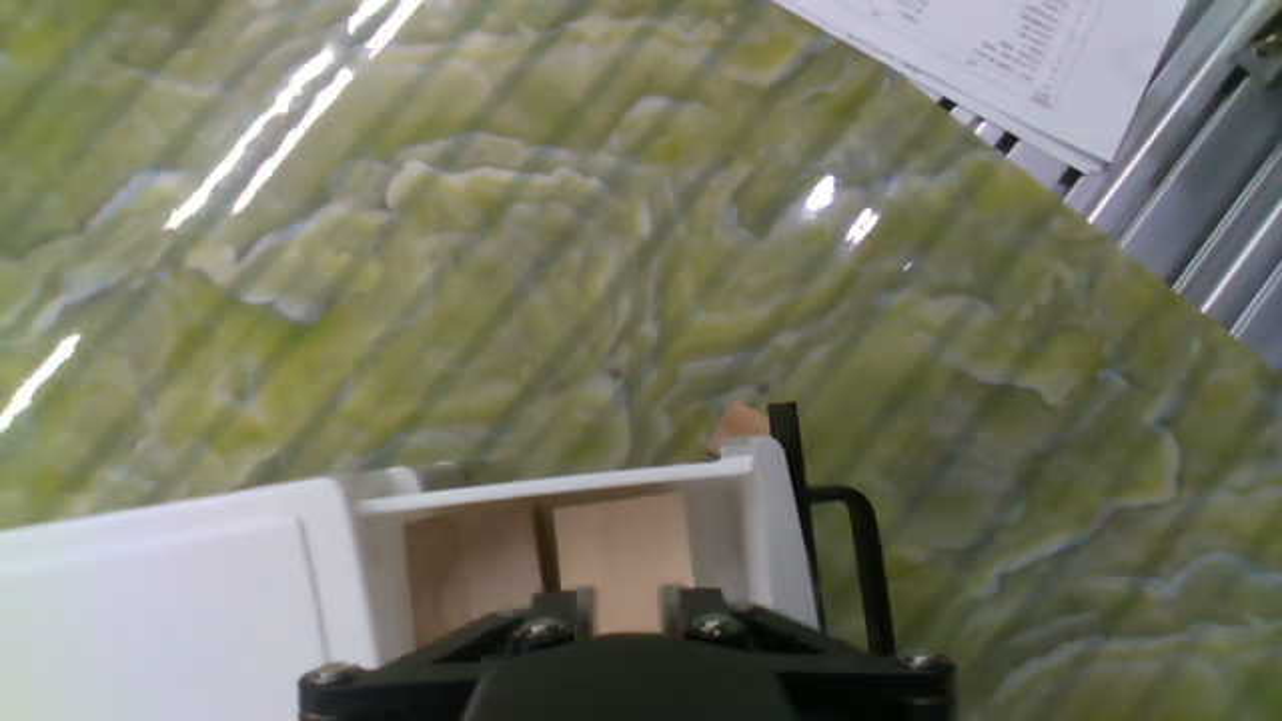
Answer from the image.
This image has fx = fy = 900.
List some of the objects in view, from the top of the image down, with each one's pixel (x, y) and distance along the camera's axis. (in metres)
- white paper sheet: [1068, 79], 0.515 m
- brown wooden block: [740, 421], 0.474 m
- brown wooden block: [627, 551], 0.336 m
- brown wooden block: [463, 565], 0.331 m

